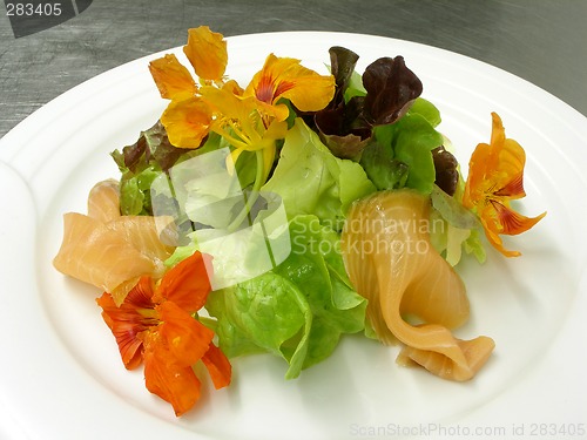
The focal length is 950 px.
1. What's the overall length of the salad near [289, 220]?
173 mm.
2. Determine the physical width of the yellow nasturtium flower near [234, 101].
61 mm.
